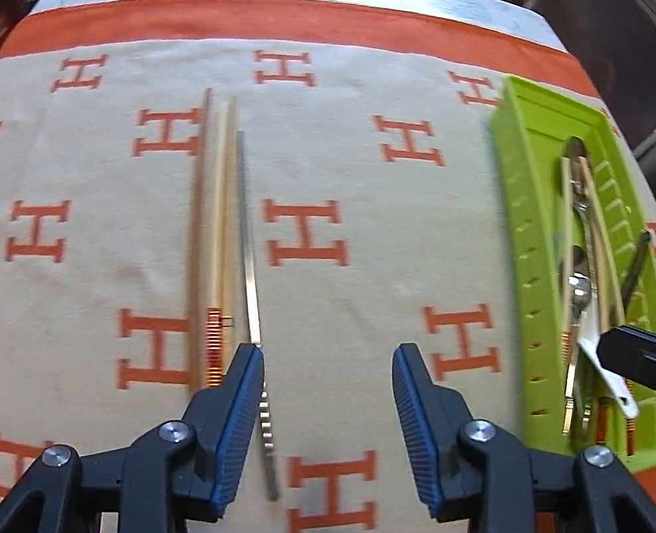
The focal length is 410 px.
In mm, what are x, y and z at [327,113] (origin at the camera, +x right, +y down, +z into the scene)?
(-1, -112, 285)

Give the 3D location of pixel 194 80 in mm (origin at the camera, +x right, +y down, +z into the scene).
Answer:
(-101, -140, 277)

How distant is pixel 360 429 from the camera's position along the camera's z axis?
204 millimetres

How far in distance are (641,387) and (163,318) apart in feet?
1.04

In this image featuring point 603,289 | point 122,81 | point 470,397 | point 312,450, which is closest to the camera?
point 312,450

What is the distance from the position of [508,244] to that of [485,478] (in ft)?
0.76

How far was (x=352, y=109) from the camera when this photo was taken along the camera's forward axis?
11.44 inches

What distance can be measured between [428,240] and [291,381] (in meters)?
0.12

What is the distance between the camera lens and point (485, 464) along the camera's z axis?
0.07 metres

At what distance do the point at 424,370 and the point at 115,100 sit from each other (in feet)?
0.93

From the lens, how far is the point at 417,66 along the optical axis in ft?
1.08

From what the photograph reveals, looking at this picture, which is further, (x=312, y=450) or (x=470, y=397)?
(x=470, y=397)

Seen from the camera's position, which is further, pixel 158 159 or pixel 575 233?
pixel 575 233

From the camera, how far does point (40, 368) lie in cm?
18.1

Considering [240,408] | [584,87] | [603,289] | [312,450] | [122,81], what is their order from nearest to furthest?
[240,408], [312,450], [603,289], [122,81], [584,87]

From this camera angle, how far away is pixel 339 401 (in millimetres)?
208

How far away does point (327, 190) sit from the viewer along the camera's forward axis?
0.846ft

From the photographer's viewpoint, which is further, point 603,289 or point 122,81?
point 122,81

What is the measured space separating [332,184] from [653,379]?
212 millimetres

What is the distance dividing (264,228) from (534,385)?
0.19 meters

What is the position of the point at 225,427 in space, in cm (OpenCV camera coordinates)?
(-2.2, 3.6, 8.3)

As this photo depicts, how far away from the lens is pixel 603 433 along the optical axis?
0.21m

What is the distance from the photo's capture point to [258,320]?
217 mm
